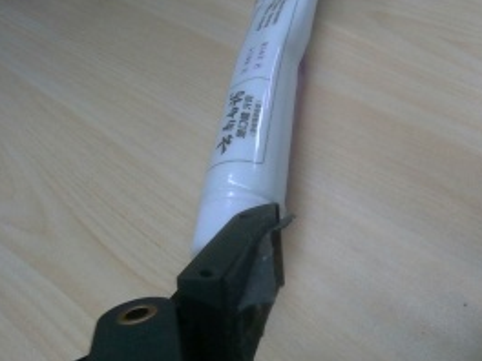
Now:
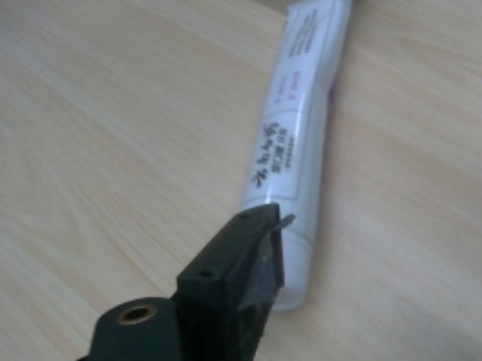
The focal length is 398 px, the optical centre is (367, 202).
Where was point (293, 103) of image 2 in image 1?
[259, 71]
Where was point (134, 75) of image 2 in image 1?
[104, 61]
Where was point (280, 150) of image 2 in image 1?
[245, 116]
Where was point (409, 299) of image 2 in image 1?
[385, 263]
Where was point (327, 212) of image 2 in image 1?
[300, 182]
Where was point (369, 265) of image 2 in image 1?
[343, 231]
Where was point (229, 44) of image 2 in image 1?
[200, 27]
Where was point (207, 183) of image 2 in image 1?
[177, 160]
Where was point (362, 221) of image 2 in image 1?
[336, 189]
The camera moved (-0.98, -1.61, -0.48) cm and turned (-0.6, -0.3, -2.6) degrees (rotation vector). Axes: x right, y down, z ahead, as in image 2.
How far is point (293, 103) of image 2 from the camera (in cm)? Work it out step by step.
In image 1: (259, 71)
Lens distortion: small
Without the rotation = (259, 71) rotated by (0.6, 0.3, 2.6) degrees = (267, 62)
Parallax in y = 62 − 103 = -41 px
Pixels from centre = 62 − 202 = -140 px
Depth = (focal length × move down − pixels from centre × move ahead) / parallax = (398 × (-1.61) − (-140) × (-0.48)) / (-41) = (-640.78 − 67.2) / (-41) = -707.98 / (-41) = 17.3 cm
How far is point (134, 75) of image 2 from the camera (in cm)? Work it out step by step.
In image 1: (104, 61)
Lens distortion: small
Without the rotation = (104, 61) rotated by (0.6, 0.3, 2.6) degrees = (113, 45)
Parallax in y = 45 − 75 = -30 px
Pixels from centre = 45 − 202 = -157 px
Depth = (focal length × move down − pixels from centre × move ahead) / parallax = (398 × (-1.61) − (-157) × (-0.48)) / (-30) = (-640.78 − 75.36) / (-30) = -716.14 / (-30) = 23.9 cm
